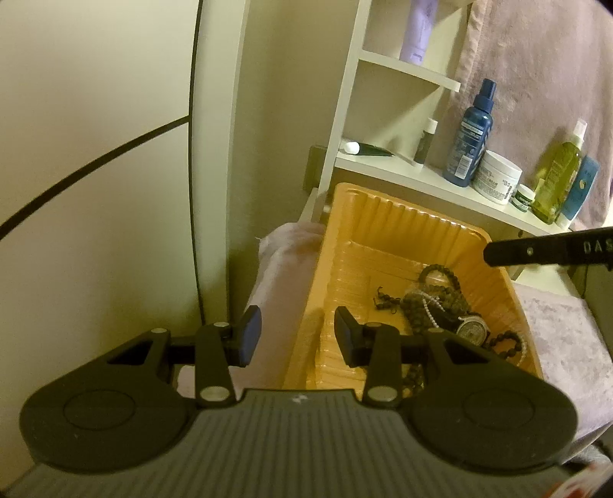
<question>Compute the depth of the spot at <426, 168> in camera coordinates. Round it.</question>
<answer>It's 35 cm away.</answer>
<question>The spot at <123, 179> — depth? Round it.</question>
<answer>It's 27 cm away.</answer>
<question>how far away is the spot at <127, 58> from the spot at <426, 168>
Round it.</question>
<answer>Best guess: 39 cm.</answer>
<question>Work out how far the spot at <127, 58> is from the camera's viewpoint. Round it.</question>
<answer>About 20 cm from the camera.</answer>
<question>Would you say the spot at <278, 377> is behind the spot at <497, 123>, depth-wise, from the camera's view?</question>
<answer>Nope.</answer>
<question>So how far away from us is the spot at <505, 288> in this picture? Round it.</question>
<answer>Somewhere near 24 cm.</answer>
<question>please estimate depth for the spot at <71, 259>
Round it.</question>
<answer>Approximately 22 cm.</answer>
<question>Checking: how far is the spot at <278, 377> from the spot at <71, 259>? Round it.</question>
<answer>My estimate is 23 cm.</answer>
